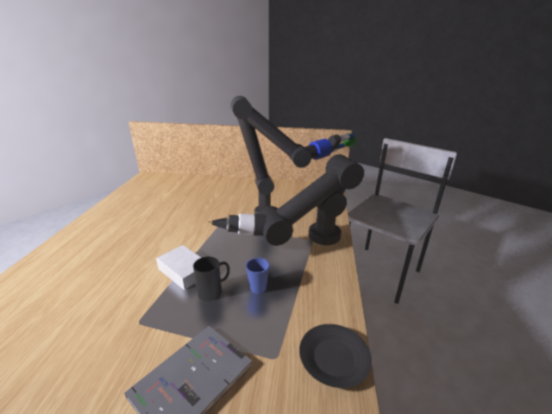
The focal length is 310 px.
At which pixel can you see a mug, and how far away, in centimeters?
(209, 279), 89.6 centimeters

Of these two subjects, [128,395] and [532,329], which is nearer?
[128,395]

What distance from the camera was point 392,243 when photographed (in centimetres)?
240.3

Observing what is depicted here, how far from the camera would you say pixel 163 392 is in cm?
67.2

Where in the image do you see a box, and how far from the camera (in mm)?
(178,266), 1005 mm

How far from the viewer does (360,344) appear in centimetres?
78.8

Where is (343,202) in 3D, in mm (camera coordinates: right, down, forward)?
(249, -17, 1130)

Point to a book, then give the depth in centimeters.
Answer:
(191, 377), 70.2 centimeters

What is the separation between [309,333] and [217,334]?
24.0 centimetres

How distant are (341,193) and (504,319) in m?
1.419

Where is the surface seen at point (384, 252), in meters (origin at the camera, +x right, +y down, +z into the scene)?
(0.810, 0.339, 2.304)

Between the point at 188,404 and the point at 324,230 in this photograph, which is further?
the point at 324,230

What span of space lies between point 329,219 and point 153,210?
0.811 meters

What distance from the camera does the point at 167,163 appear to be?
1795 millimetres

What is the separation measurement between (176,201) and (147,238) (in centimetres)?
32.1

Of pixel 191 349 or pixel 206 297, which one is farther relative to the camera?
pixel 206 297

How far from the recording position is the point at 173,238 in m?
1.226

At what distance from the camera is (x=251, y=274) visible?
92.0cm

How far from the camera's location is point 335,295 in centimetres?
96.1

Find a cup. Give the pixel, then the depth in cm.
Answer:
[257, 278], 92.3 cm

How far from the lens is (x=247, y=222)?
101.6cm
